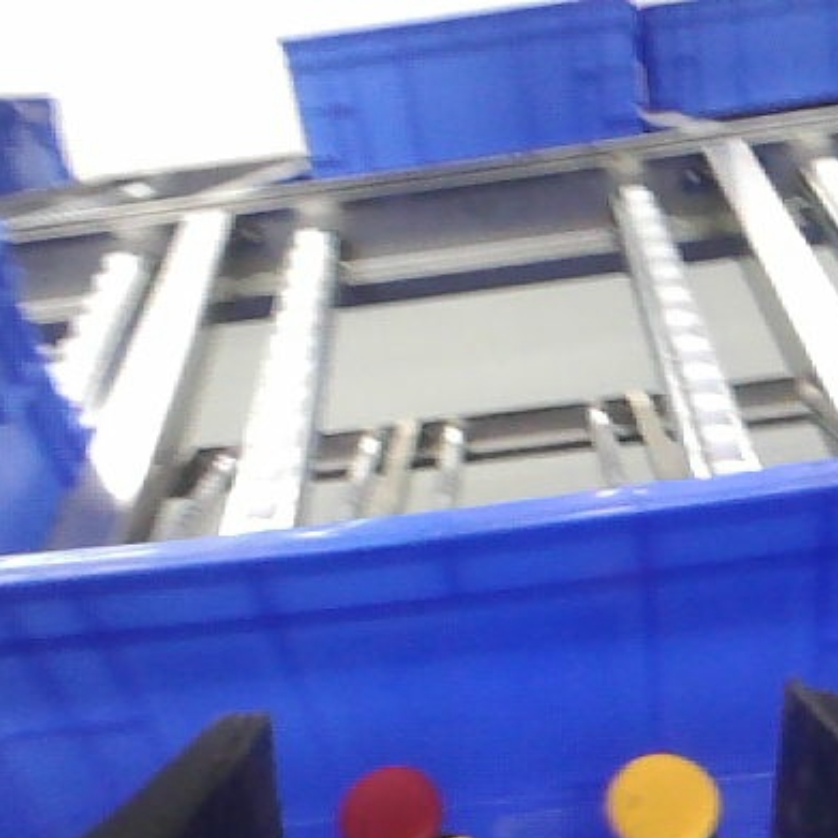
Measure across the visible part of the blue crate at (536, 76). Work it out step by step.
Real span: about 42.4 cm
Opposite edges: (301, 110), (634, 65)
Apparent span = sqrt((634 - 301)^2 + (110 - 65)^2) = 336 px
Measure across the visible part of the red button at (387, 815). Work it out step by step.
Real span: about 3.8 cm
Opposite edges: (339, 815), (442, 815)
Apparent span = 442 - 339 = 103 px
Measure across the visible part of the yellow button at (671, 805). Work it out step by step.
Real span: about 3.9 cm
Opposite edges: (607, 805), (721, 805)
Apparent span = 721 - 607 = 114 px
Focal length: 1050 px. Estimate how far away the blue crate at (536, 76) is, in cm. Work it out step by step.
Depth = focal length * real span / apparent span = 1050 * 42.4 / 336 = 132.5 cm
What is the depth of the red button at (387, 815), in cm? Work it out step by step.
Depth = focal length * real span / apparent span = 1050 * 3.8 / 103 = 38.7 cm
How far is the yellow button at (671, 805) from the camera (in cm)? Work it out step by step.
Depth = focal length * real span / apparent span = 1050 * 3.9 / 114 = 35.9 cm
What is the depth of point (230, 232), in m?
0.988
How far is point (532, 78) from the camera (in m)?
1.334
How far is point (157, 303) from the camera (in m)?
0.889
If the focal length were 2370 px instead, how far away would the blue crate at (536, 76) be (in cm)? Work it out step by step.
Depth = focal length * real span / apparent span = 2370 * 42.4 / 336 = 299.1 cm
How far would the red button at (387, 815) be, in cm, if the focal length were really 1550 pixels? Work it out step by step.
Depth = focal length * real span / apparent span = 1550 * 3.8 / 103 = 57.2 cm
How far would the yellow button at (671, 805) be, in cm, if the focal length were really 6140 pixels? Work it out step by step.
Depth = focal length * real span / apparent span = 6140 * 3.9 / 114 = 210.1 cm
